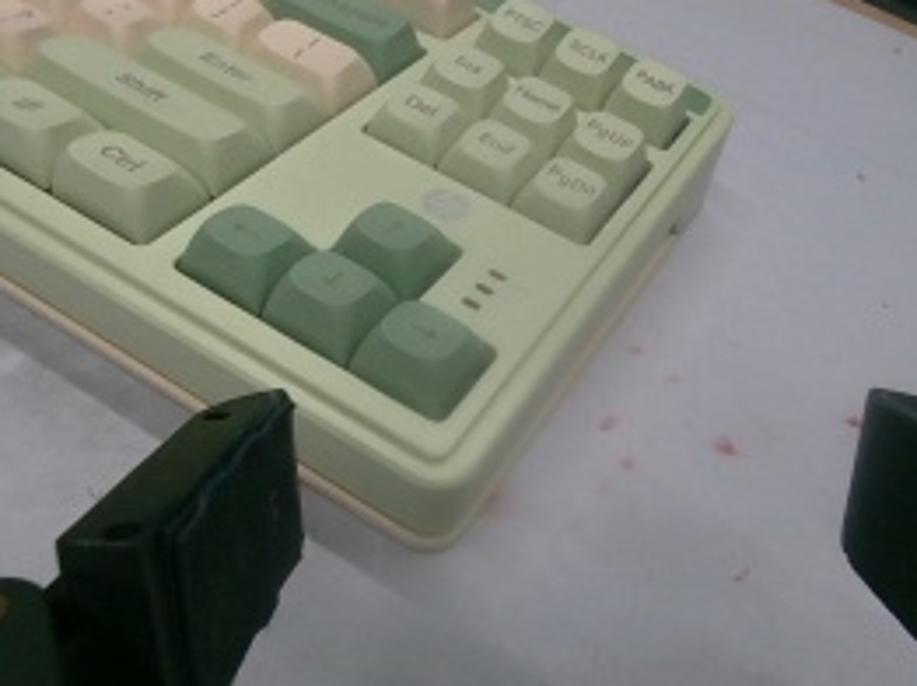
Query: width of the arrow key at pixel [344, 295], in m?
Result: Around 0.017 metres across.
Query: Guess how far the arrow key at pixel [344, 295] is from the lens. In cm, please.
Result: Roughly 13.1 centimetres.
